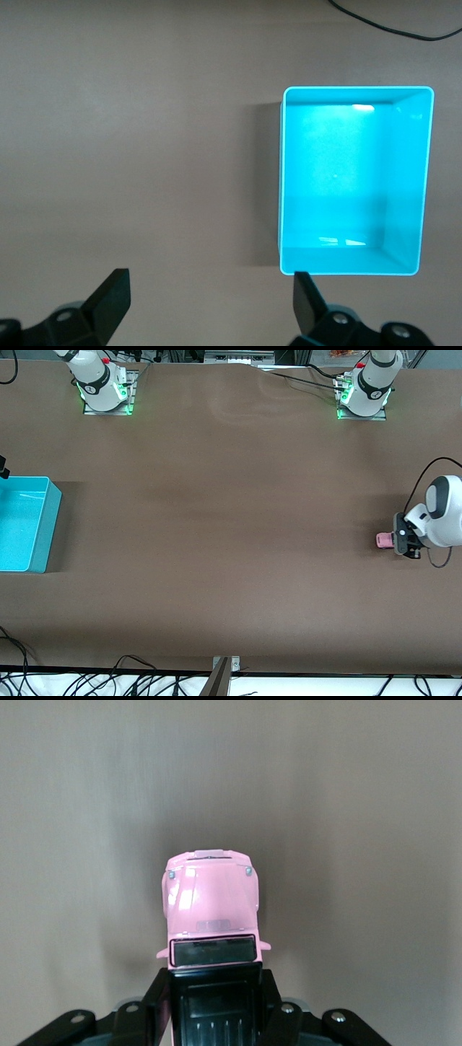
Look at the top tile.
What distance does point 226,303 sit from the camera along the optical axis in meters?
0.611

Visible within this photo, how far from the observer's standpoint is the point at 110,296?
0.127 meters

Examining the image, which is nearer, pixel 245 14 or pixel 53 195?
pixel 245 14

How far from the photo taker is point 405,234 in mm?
513

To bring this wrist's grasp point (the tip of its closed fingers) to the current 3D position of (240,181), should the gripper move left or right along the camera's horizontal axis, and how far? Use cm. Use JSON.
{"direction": "right", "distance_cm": 2.7}

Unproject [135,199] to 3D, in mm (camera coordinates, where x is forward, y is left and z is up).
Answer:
(582, 203, -53)

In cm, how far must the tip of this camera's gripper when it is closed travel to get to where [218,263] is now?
45.4

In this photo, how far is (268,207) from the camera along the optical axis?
578mm

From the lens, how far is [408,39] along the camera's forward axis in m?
0.525

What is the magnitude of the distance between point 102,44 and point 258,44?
302 millimetres

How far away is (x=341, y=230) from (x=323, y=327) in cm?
52.3

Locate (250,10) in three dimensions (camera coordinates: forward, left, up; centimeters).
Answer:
(52.4, -3.3, 30.9)

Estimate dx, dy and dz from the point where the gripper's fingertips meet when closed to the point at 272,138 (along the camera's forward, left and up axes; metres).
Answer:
(0.394, -0.090, 0.130)

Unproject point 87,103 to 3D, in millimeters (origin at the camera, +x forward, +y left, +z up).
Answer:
(556, 291, 142)

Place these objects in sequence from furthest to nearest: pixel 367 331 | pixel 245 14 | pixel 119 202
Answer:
1. pixel 119 202
2. pixel 245 14
3. pixel 367 331

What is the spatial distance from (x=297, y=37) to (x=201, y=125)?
24.8 cm

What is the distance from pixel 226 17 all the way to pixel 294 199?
381 millimetres

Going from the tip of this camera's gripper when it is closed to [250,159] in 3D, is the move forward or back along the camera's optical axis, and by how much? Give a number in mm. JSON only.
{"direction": "forward", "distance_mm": 401}

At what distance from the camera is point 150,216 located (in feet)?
1.925

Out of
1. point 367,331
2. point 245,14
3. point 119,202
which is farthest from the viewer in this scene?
point 119,202

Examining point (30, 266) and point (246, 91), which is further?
point (30, 266)

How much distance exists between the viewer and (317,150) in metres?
0.559

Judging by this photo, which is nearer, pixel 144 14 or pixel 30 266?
pixel 144 14

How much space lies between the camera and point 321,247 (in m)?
0.586

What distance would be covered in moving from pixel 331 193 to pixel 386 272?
0.171m

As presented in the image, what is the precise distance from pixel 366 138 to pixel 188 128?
1.171ft

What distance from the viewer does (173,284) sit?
0.608 meters
